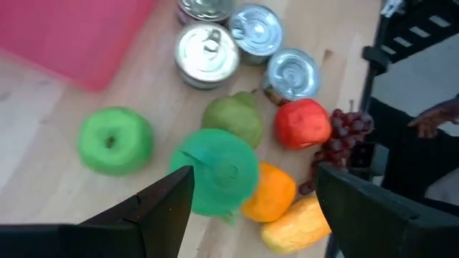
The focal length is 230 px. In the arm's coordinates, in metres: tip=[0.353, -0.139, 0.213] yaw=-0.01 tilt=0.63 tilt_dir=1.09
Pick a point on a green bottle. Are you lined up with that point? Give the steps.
Green bottle: pixel (218, 170)
Going straight down, the gripper lands at: (218, 175)
Error right in the picture ≈ 0.000 m
Error up in the picture ≈ 0.003 m
Picture right, in the arm's axes = (cos(yaw), sin(yaw)) = (cos(-0.01), sin(-0.01)) = (1.000, -0.010)
Picture up, in the arm's axes = (-sin(yaw), cos(yaw)) = (0.010, 1.000)
Move = error right × picture right + error up × picture up = 0.000 × (1.000, -0.010) + 0.003 × (0.010, 1.000) = (0.000, 0.003) m
Target = tip + move = (0.353, -0.139) + (0.000, 0.003) = (0.353, -0.136) m
Distance to move = √(0.000² + 0.003²) = 0.003 m
Lined up (within 0.02 m)? 0.003 < 0.02, so yes
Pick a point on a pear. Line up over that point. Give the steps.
Pear: pixel (234, 121)
Going straight down, the gripper lands at: (218, 175)
Error right in the picture ≈ 0.038 m
Error up in the picture ≈ 0.061 m
Picture right, in the arm's axes = (cos(yaw), sin(yaw)) = (cos(-0.01), sin(-0.01)) = (1.000, -0.010)
Picture up, in the arm's axes = (-sin(yaw), cos(yaw)) = (0.010, 1.000)
Move = error right × picture right + error up × picture up = 0.038 × (1.000, -0.010) + 0.061 × (0.010, 1.000) = (0.039, 0.061) m
Target = tip + move = (0.353, -0.139) + (0.039, 0.061) = (0.392, -0.078) m
Distance to move = √(0.039² + 0.061²) = 0.072 m
Lined up before moving (within 0.02 m)? 0.072 ≥ 0.02, so no
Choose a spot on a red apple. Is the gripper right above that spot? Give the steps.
Red apple: pixel (302, 123)
Going straight down, the gripper lands at: (218, 175)
Error right in the picture ≈ 0.128 m
Error up in the picture ≈ 0.066 m
Picture right, in the arm's axes = (cos(yaw), sin(yaw)) = (cos(-0.01), sin(-0.01)) = (1.000, -0.010)
Picture up, in the arm's axes = (-sin(yaw), cos(yaw)) = (0.010, 1.000)
Move = error right × picture right + error up × picture up = 0.128 × (1.000, -0.010) + 0.066 × (0.010, 1.000) = (0.129, 0.065) m
Target = tip + move = (0.353, -0.139) + (0.129, 0.065) = (0.482, -0.074) m
Distance to move = √(0.129² + 0.065²) = 0.144 m
Lined up (within 0.02 m)? 0.144 ≥ 0.02, so no
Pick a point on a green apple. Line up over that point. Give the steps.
Green apple: pixel (115, 140)
Going straight down, the gripper lands at: (218, 175)
Error right in the picture ≈ -0.084 m
Error up in the picture ≈ 0.034 m
Picture right, in the arm's axes = (cos(yaw), sin(yaw)) = (cos(-0.01), sin(-0.01)) = (1.000, -0.010)
Picture up, in the arm's axes = (-sin(yaw), cos(yaw)) = (0.010, 1.000)
Move = error right × picture right + error up × picture up = -0.084 × (1.000, -0.010) + 0.034 × (0.010, 1.000) = (-0.084, 0.035) m
Target = tip + move = (0.353, -0.139) + (-0.084, 0.035) = (0.269, -0.104) m
Distance to move = √((-0.084)² + 0.035²) = 0.091 m
Lined up before moving (within 0.02 m)? 0.091 ≥ 0.02, so no
